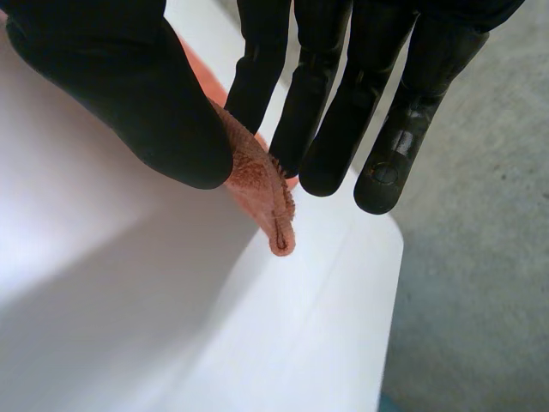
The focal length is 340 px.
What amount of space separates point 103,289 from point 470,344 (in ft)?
2.658

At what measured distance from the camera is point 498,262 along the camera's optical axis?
0.660m

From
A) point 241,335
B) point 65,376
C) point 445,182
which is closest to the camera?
point 65,376

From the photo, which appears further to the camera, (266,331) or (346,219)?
(346,219)

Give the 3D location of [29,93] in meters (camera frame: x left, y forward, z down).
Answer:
(0.194, 0.269, -0.088)

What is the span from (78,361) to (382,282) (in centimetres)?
43.7

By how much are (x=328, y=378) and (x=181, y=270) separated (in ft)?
0.622

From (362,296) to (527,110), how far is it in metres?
0.415

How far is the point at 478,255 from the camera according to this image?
67.2 centimetres

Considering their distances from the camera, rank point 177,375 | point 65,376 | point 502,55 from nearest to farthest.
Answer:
point 65,376 → point 177,375 → point 502,55

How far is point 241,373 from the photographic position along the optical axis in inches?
10.92

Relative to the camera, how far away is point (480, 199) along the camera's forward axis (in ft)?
2.068

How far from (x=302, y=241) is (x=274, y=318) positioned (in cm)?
12.3

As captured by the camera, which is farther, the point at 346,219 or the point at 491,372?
the point at 491,372

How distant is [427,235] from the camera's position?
699mm

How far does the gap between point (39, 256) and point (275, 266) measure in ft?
0.723

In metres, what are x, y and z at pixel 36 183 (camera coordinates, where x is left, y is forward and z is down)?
(0.170, 0.242, -0.014)

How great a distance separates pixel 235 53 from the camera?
60.9 cm

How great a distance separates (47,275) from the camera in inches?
8.63

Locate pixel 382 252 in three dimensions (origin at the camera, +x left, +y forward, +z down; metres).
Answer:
(-0.192, 0.586, 0.086)

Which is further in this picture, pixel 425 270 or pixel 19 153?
pixel 425 270

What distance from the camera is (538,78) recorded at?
0.527 m

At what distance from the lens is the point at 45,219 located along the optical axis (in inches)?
9.24
